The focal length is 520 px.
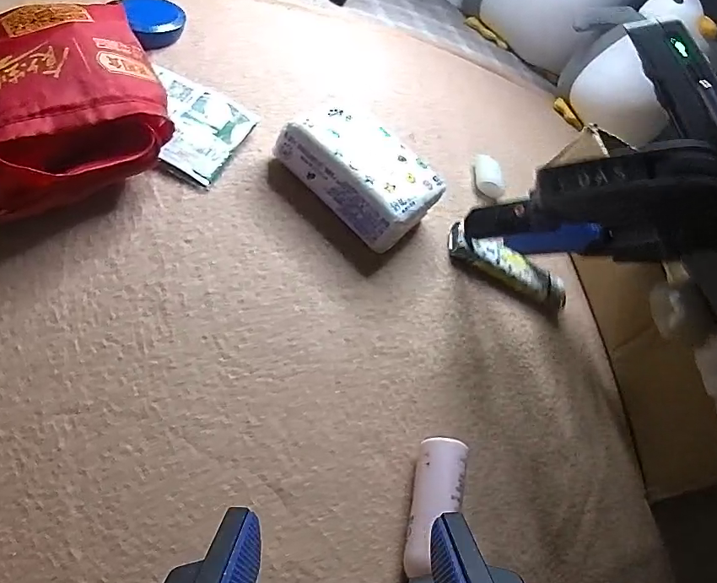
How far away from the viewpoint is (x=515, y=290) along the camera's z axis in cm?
29.1

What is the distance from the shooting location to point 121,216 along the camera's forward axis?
19.9cm

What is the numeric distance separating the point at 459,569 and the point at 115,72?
8.31 inches

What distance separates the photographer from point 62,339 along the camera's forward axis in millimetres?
161

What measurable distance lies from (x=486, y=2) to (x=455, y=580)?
24.40 inches

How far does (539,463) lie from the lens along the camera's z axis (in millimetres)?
230

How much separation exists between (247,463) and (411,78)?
31.6 centimetres

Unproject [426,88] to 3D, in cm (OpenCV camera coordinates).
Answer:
(5.2, -15.8, 38.0)

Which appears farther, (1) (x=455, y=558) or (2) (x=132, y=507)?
(2) (x=132, y=507)

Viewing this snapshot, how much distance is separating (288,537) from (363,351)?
0.277ft

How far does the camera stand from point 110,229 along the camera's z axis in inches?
7.61

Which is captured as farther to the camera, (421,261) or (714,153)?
(421,261)

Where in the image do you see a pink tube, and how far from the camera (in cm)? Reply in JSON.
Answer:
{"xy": [437, 499], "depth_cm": 18.0}

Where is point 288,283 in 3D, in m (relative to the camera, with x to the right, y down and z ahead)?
(-0.029, -0.003, 0.219)

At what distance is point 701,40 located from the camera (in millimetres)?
391

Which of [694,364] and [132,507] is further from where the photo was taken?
[694,364]

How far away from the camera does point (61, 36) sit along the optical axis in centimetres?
17.3

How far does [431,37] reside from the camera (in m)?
0.460
